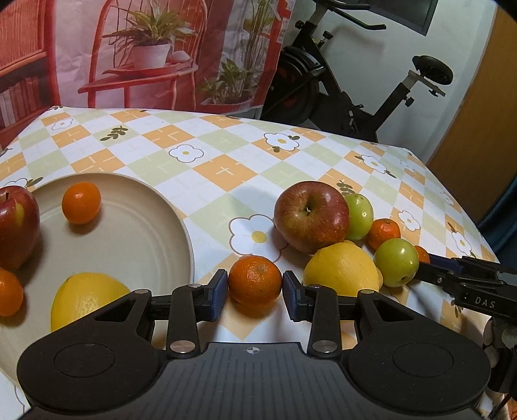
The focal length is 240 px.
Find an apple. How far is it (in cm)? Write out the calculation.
Pixel: (311, 210)
Endpoints: (278, 230), (344, 200)
Size in pixels = sqrt((344 - 278)^2 + (230 - 200)^2) = 72 px
Physical size ≈ 6.1 cm
Distance from the camera = focal length * physical size / size in pixels = 240 * 6.1 / 72 = 20.3 cm
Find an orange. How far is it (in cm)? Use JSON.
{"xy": [81, 199], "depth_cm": 16.3}
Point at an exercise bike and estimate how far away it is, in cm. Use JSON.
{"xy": [295, 99], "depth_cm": 122.5}
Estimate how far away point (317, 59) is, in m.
1.040
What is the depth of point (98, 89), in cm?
54.1
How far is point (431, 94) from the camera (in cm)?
94.4
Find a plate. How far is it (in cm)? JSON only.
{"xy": [137, 241], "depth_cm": 18.2}
